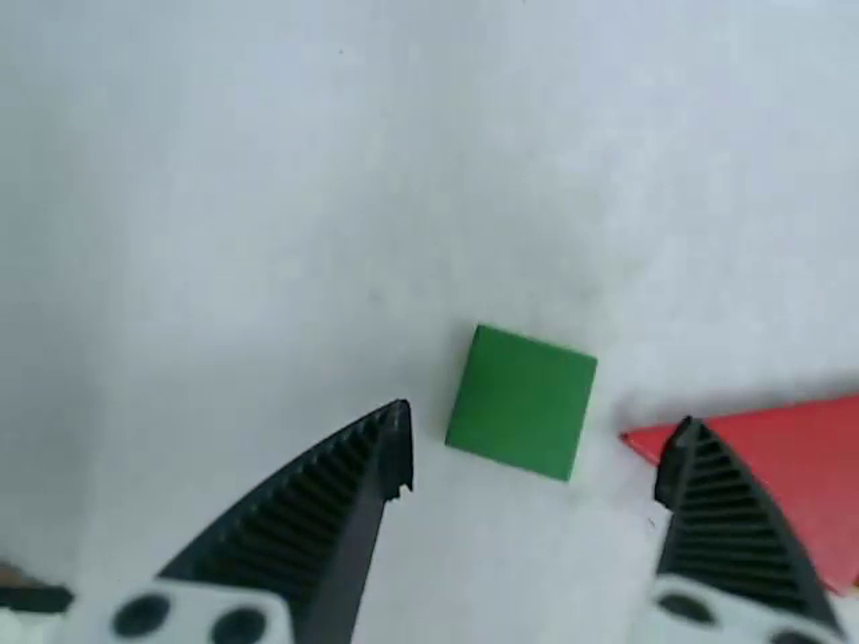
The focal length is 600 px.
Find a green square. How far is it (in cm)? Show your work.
Position in the image: (520, 401)
Opposite edges: (504, 465), (540, 341)
Apparent span = sqrt((540 - 504)^2 + (465 - 341)^2) = 129 px
Actual span: about 3.6 cm
Distance from the camera = focal length * actual span / apparent span = 600 * 3.6 / 129 = 16.7 cm
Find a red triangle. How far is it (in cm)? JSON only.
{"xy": [791, 471], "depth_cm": 16.9}
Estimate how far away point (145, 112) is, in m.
0.190
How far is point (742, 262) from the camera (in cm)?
18.2
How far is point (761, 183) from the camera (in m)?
0.184
